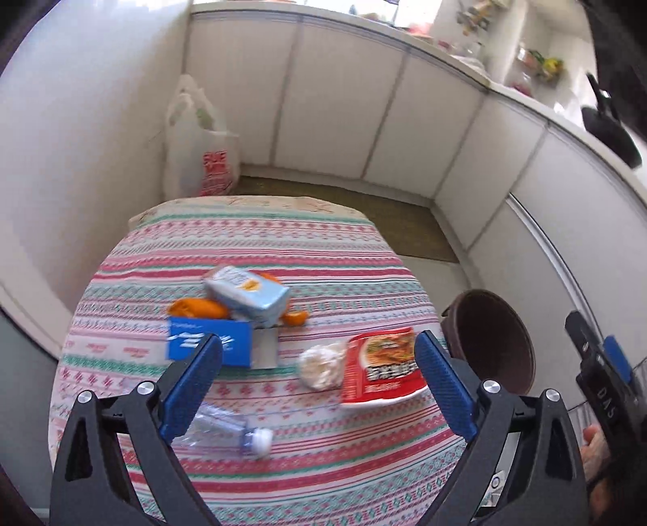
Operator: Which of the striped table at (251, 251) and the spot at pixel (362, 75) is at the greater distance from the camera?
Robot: the spot at pixel (362, 75)
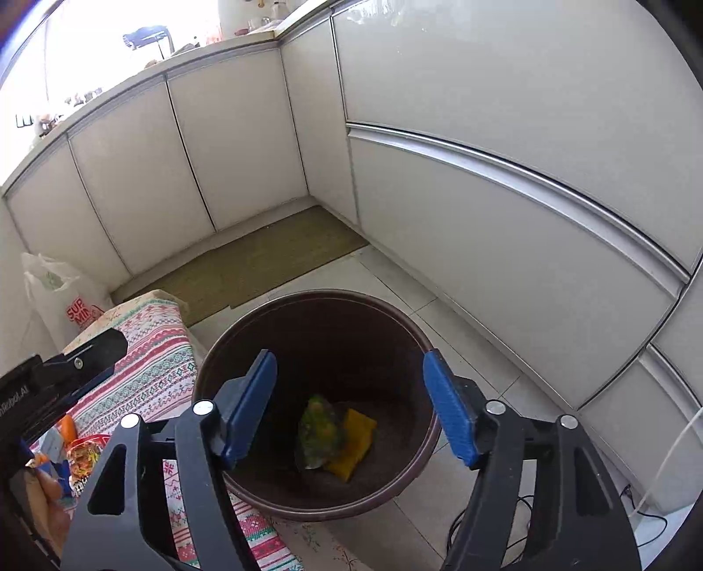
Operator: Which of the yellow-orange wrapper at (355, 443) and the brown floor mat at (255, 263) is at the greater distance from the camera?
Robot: the brown floor mat
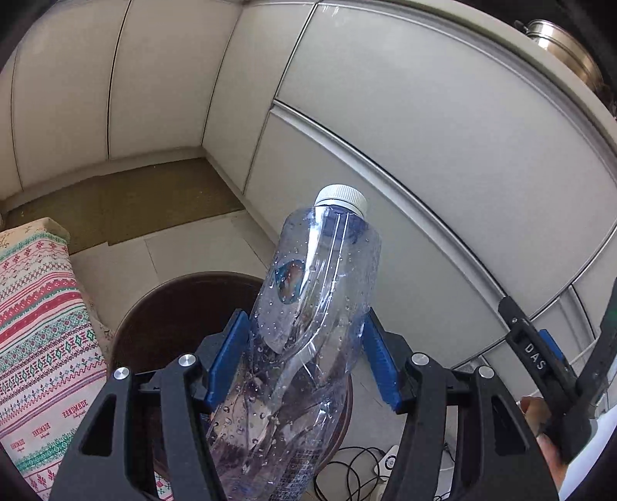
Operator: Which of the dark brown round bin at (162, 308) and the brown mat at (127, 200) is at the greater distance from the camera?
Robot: the brown mat
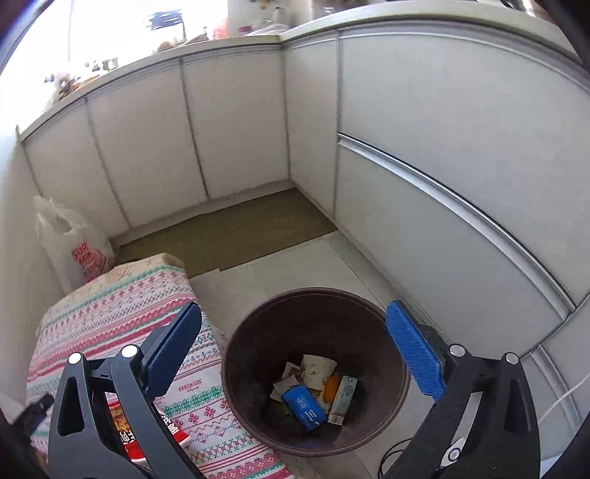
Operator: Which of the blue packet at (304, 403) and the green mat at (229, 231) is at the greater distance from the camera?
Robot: the green mat
